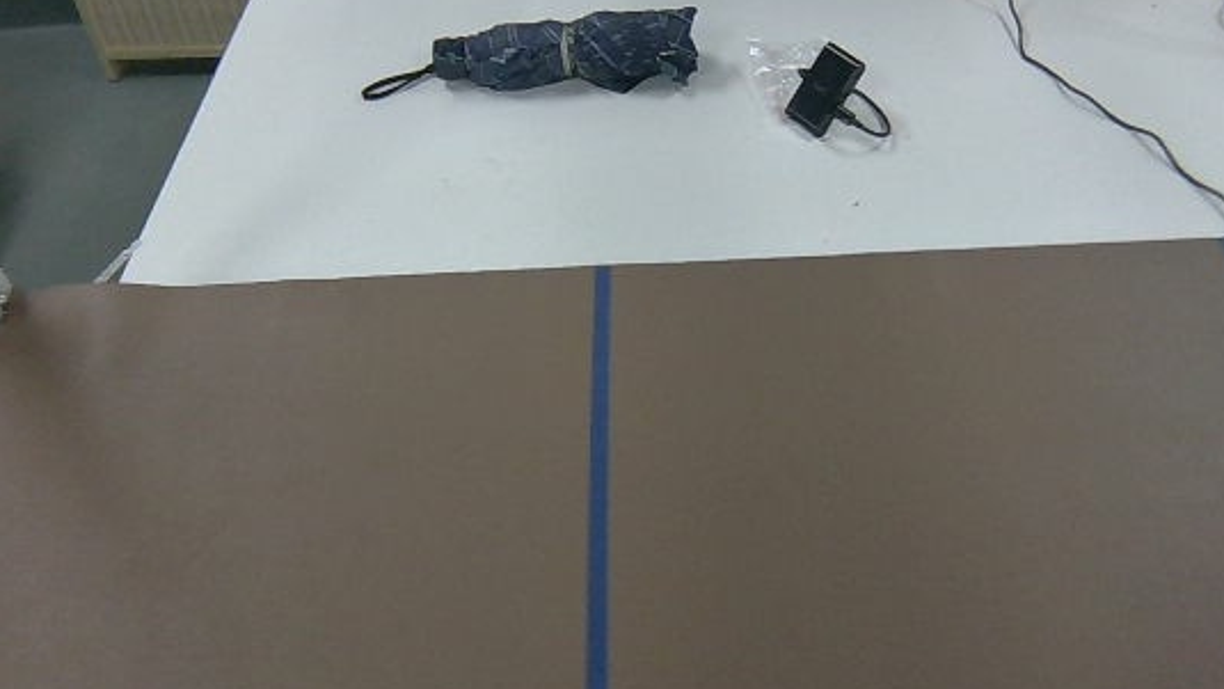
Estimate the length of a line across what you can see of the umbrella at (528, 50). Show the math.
Actual size: about 5.8 cm
Edges: (527, 23), (530, 87)
Apparent size = sqrt((530 - 527)^2 + (87 - 23)^2) = 64 px
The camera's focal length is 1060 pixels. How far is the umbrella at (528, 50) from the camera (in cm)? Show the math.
Depth = focal length * actual size / apparent size = 1060 * 5.8 / 64 = 96.1 cm
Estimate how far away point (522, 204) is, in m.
0.882
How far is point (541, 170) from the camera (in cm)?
91.3
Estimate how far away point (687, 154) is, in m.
0.924
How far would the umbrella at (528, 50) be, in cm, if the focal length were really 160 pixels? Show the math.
Depth = focal length * actual size / apparent size = 160 * 5.8 / 64 = 14.5 cm
